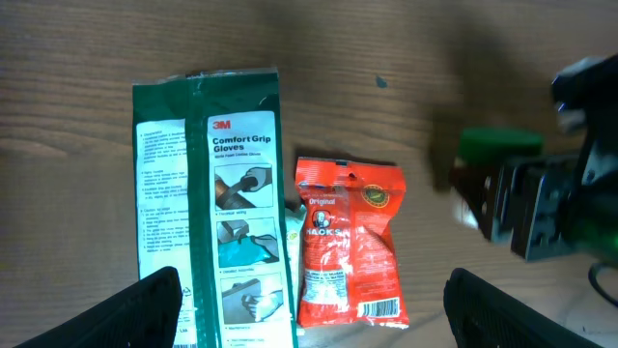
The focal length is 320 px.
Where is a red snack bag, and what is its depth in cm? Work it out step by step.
Pixel: (345, 241)
Endpoints: (350, 160), (353, 322)
Apparent size = √((353 − 350)² + (322 − 160)²) = 162 px
True size ≈ 15.5 cm
Depth = focal length × true size ÷ apparent size = 320 × 15.5 ÷ 162 = 30.6 cm
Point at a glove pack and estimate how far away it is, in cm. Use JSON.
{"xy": [232, 193], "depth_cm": 27.0}
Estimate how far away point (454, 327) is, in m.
0.090
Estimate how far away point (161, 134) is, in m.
0.282
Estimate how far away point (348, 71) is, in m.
0.344
